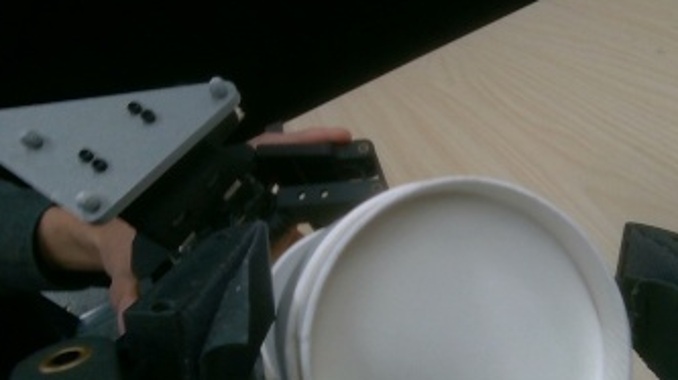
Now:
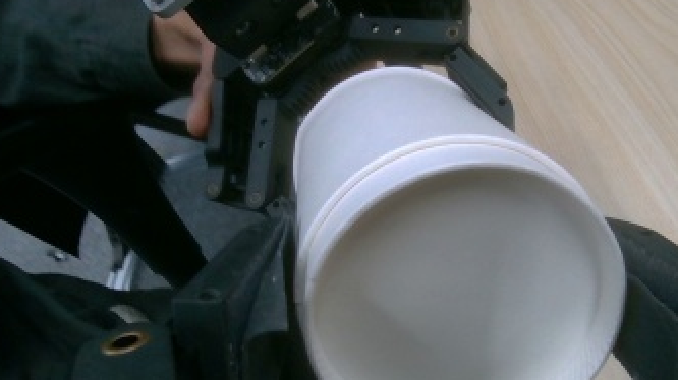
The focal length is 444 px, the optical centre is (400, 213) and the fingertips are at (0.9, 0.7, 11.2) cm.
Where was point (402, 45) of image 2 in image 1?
[332, 206]
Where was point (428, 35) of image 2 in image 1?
[355, 193]
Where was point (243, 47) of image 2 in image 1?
[176, 238]
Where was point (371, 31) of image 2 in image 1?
[298, 198]
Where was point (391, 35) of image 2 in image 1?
[319, 198]
